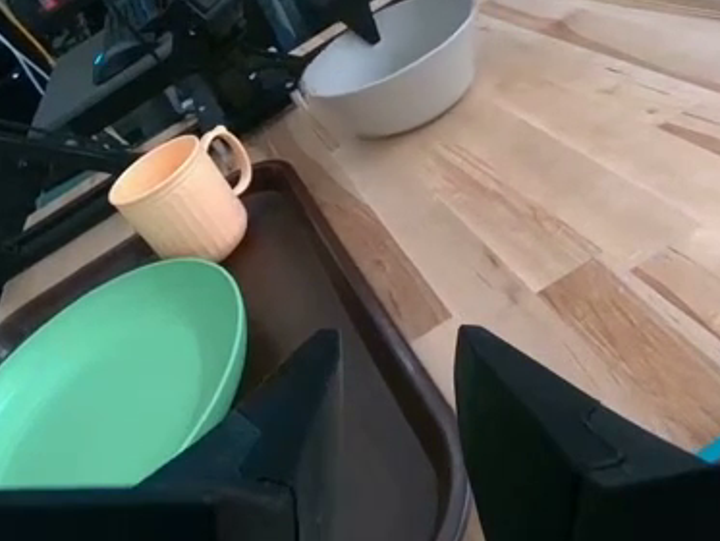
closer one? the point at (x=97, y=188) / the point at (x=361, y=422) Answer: the point at (x=361, y=422)
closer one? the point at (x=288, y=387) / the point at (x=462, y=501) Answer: the point at (x=288, y=387)
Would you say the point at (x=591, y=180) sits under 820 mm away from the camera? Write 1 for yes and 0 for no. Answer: 1
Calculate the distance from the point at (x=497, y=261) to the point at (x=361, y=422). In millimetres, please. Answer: 128 mm
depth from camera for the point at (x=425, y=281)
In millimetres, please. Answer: 401 mm
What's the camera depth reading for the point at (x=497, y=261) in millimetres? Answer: 384 mm
